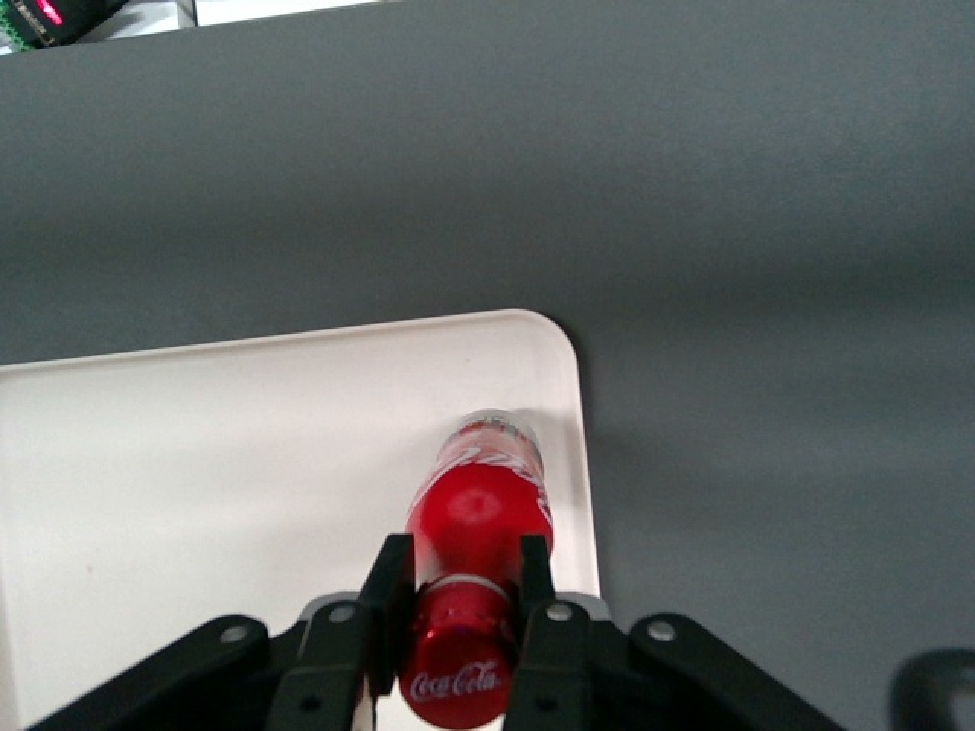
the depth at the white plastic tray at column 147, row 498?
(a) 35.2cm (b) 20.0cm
a
